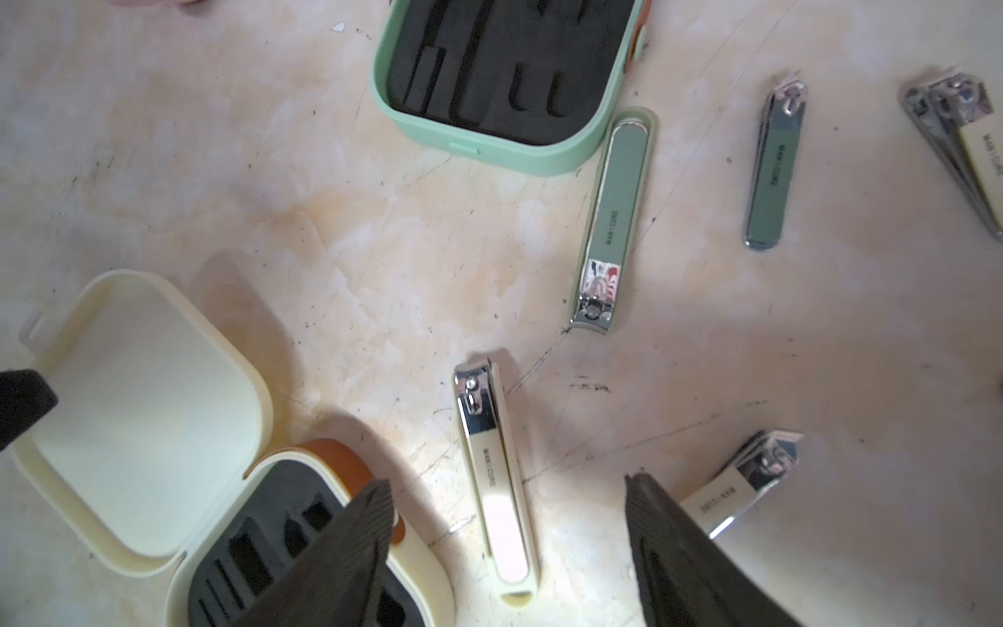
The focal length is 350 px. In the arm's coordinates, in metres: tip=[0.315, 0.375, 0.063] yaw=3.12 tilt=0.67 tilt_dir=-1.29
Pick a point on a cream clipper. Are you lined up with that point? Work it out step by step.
Cream clipper: pixel (497, 489)
Spot straight below the gripper: (529, 466)
Offset right in the image ≈ -0.013 m
Offset up in the image ≈ -0.008 m
Image right, in the arm's axes = (cos(yaw), sin(yaw)) = (cos(3.12), sin(3.12)) = (-1.000, 0.022)
Image up, in the arm's axes = (-sin(yaw), cos(yaw)) = (-0.022, -1.000)
Move = offset right · image right + offset up · image up = -0.013 · (-1.000, 0.022) + (-0.008) · (-0.022, -1.000) = (0.013, 0.008) m
New position = tip + move = (0.315, 0.375) + (0.013, 0.008) = (0.328, 0.383) m
Length of the move = √(0.013² + 0.008²) = 0.015 m
Lined up (within 0.02 m)? 0.015 < 0.02, so yes
